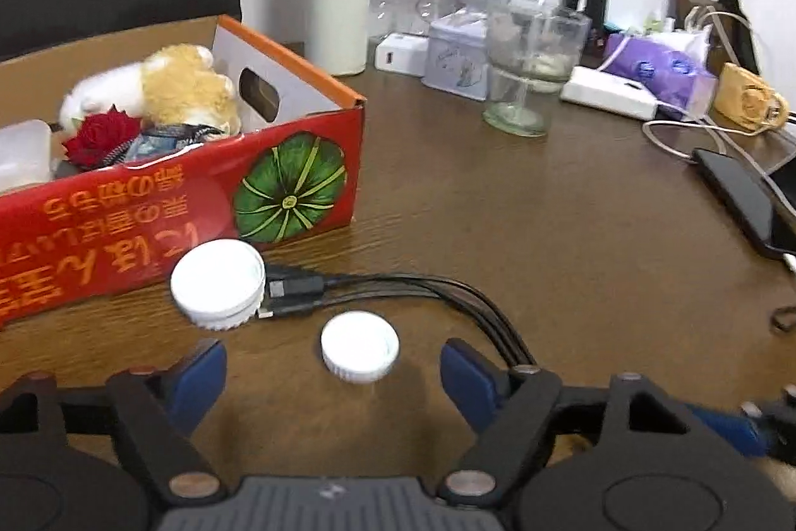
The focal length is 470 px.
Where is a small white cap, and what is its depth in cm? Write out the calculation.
Position in the image: (359, 347)
Opposite edges: (319, 347), (399, 347)
Span in pixels = 399 - 319 = 80 px
Real span ≈ 3.1 cm
Distance from the camera = focal length × real span / span in pixels = 470 × 3.1 / 80 = 18.2 cm
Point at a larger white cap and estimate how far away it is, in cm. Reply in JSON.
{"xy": [218, 277], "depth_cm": 19.1}
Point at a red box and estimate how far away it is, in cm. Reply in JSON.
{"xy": [24, 244], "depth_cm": 15.9}
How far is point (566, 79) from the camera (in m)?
0.336
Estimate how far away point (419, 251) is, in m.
0.240
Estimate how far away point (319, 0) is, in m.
0.401
